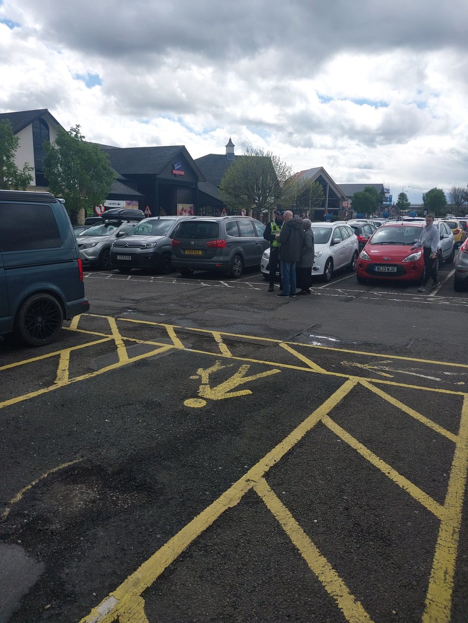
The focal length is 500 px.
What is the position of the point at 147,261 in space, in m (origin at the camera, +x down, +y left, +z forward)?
(-1.51, 2.62, 15.20)

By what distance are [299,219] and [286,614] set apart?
9.65 meters

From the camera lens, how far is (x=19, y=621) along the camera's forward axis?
238cm

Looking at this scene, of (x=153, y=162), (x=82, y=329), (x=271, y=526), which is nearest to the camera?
(x=271, y=526)

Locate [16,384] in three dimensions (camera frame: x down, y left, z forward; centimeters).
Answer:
(83, 243, 559)

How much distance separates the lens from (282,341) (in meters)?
7.67

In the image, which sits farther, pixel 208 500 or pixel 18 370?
pixel 18 370

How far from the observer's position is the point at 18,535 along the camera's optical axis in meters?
3.02

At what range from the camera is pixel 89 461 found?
12.9ft

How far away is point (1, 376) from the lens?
231 inches

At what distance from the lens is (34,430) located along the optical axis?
14.5 feet

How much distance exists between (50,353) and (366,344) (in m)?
4.62

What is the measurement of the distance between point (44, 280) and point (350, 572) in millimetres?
5655

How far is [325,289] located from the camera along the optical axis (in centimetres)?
1307

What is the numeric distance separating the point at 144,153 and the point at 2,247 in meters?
40.6

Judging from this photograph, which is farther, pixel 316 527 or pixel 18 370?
pixel 18 370

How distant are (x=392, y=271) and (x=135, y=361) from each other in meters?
8.74

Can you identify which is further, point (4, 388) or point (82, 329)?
point (82, 329)

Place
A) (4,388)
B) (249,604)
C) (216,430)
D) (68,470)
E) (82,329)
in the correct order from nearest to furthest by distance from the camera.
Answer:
(249,604) < (68,470) < (216,430) < (4,388) < (82,329)

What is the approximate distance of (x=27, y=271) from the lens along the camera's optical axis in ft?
22.0

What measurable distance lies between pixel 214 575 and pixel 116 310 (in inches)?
303

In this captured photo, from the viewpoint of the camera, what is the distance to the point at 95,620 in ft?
7.89

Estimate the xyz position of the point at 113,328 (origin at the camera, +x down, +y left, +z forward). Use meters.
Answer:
(0.28, 2.02, 8.38)
